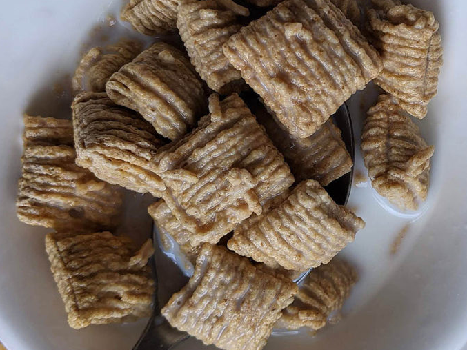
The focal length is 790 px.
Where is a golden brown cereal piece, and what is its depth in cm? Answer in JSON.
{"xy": [303, 59], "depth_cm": 15.3}
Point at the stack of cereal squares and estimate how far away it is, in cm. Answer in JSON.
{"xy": [230, 132], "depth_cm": 15.6}
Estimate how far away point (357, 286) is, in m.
0.182
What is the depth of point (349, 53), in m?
0.155
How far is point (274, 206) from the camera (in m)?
0.161
